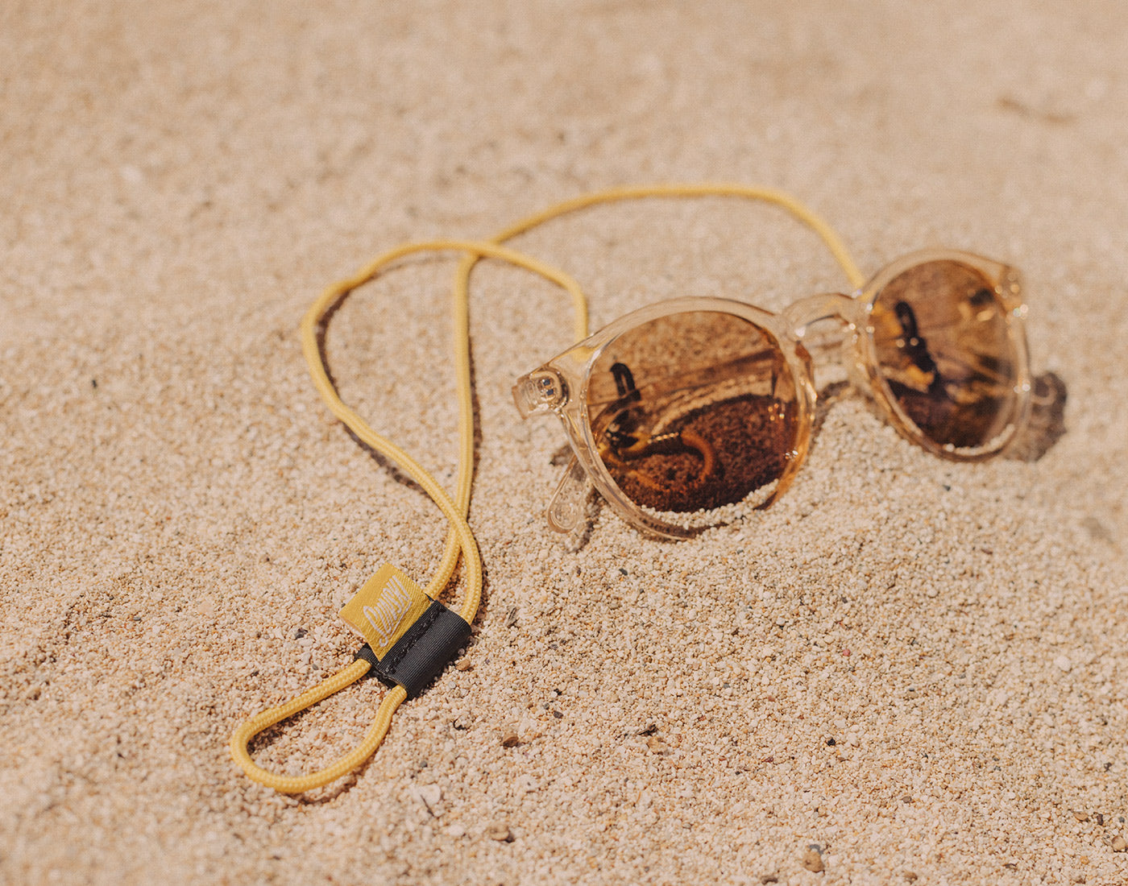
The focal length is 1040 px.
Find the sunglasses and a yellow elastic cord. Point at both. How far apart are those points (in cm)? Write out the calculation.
Sunglasses: pixel (757, 395), depth: about 26.8 cm
Yellow elastic cord: pixel (465, 428), depth: about 26.3 cm
Difference in the image plane: about 7.6 cm
Depth difference = 26.8 - 26.3 = 0.5 cm
Straight-line distance = sqrt(difference in the image plane^2 + depth difference^2) = sqrt(7.6^2 + 0.5^2) = 7.6 cm
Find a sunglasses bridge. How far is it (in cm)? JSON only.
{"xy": [826, 326], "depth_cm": 28.0}
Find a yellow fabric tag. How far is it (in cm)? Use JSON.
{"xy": [385, 608], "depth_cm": 22.9}
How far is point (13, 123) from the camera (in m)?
0.325
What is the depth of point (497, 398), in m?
0.277
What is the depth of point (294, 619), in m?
0.237
